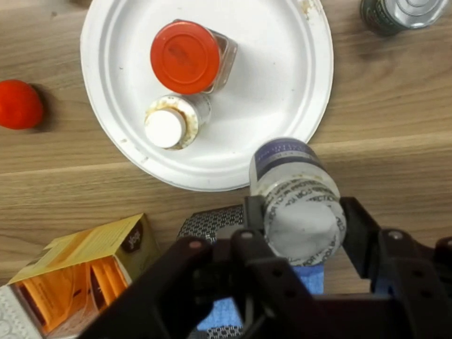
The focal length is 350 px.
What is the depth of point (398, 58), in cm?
30.2
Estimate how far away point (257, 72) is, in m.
0.314
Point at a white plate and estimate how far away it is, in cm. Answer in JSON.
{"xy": [269, 105], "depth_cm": 32.2}
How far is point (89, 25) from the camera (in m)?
0.295
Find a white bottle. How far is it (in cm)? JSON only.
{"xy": [177, 116], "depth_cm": 23.8}
